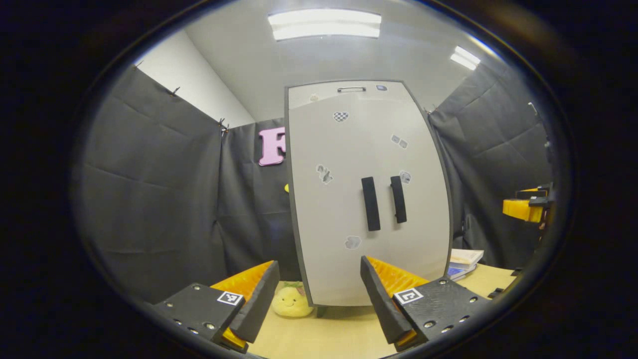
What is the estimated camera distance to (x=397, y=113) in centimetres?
54.9

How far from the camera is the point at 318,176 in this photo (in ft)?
1.756

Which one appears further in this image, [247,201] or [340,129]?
[247,201]

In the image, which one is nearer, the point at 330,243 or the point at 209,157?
the point at 330,243

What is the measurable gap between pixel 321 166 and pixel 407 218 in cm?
35.8

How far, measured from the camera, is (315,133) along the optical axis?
1.876ft

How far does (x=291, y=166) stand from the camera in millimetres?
560

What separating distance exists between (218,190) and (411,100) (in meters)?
1.567

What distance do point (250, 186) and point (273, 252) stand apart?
61.8cm

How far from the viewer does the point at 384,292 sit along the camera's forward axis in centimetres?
7.9

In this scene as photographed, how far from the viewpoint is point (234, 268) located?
1005mm

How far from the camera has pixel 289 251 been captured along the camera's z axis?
1.047 meters

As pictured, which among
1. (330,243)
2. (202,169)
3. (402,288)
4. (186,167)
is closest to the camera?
(402,288)

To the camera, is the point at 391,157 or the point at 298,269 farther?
the point at 298,269

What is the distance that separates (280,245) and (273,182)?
1.819 feet

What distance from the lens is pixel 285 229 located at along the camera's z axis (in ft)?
3.597

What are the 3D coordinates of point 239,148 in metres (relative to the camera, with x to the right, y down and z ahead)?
(-0.772, -0.368, 1.383)

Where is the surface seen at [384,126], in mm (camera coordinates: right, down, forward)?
(251, -240, 540)

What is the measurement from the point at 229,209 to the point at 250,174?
0.387 m

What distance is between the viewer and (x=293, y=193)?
0.539m

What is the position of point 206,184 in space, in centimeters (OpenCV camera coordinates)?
(-92.5, 2.3, 108.7)

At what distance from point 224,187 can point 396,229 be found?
4.378ft

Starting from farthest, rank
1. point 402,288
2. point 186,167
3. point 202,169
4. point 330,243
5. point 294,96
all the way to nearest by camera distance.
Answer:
point 202,169
point 186,167
point 294,96
point 330,243
point 402,288
